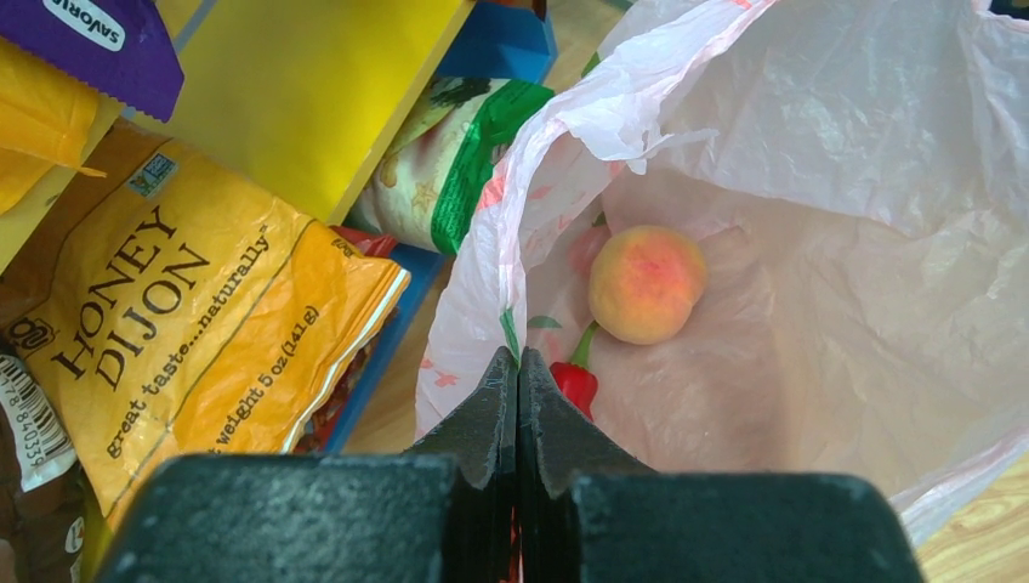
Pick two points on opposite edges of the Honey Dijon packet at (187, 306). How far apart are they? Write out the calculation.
Actual size ≈ 14.6 cm
Edges: (79, 454), (270, 195)
Apparent size = √((270 - 79)² + (454 - 195)²) = 322 px
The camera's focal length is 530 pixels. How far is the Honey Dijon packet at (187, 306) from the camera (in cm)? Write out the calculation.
Depth = focal length × actual size / apparent size = 530 × 14.6 / 322 = 24.0 cm
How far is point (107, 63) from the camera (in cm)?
16.7
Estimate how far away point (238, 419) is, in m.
0.236
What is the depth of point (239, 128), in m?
0.340
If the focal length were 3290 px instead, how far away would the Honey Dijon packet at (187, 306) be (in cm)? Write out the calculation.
Depth = focal length × actual size / apparent size = 3290 × 14.6 / 322 = 149.2 cm
